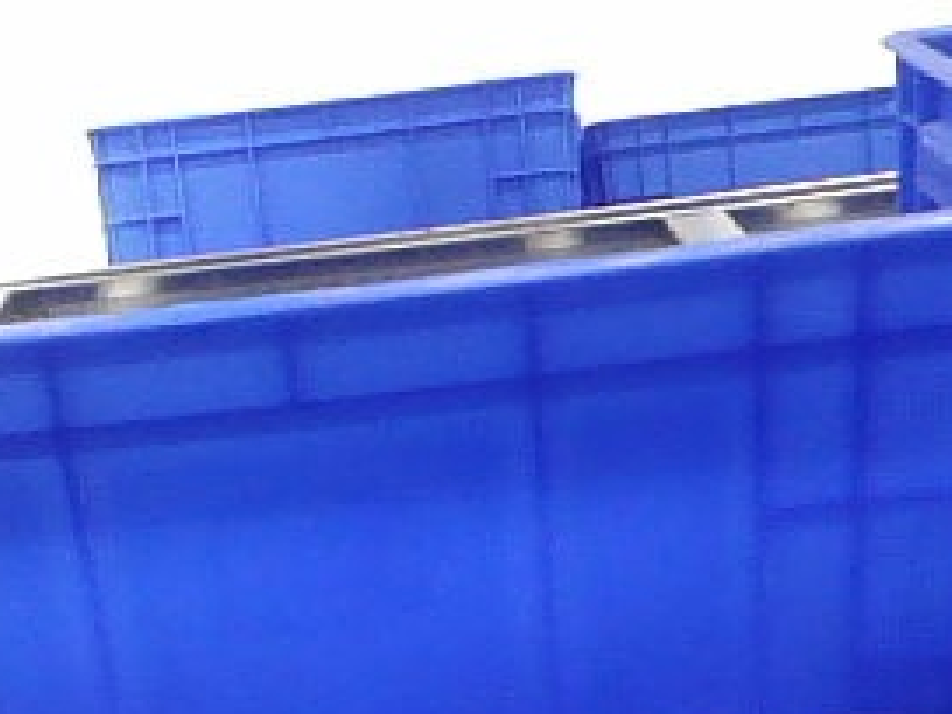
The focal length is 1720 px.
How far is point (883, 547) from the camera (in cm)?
51.9
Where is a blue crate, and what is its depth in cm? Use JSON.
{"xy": [477, 152], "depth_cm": 155.2}
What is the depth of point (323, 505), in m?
0.514
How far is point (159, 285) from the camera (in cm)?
118.9
